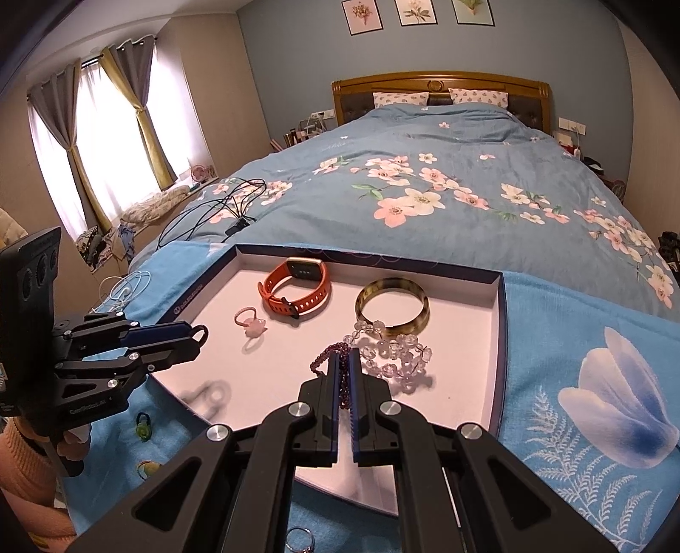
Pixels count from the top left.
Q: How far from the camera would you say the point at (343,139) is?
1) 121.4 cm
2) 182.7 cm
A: 1
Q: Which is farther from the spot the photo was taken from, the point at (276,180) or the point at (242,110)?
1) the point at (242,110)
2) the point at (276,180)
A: 1
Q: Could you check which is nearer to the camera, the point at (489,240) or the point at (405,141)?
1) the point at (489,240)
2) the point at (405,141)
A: 1
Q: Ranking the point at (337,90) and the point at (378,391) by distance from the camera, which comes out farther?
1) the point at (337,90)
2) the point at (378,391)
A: 1
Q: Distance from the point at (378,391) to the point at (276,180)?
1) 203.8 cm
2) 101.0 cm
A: 2
